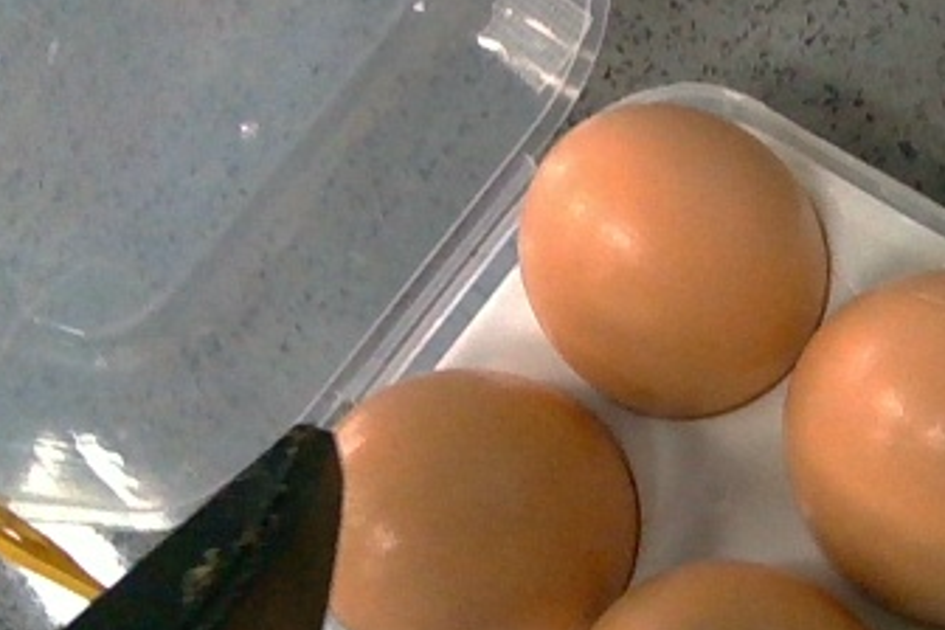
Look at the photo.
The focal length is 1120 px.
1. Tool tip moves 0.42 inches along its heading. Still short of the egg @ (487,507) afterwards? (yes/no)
yes
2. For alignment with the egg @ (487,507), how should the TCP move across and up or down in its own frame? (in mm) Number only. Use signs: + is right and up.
-21, -32
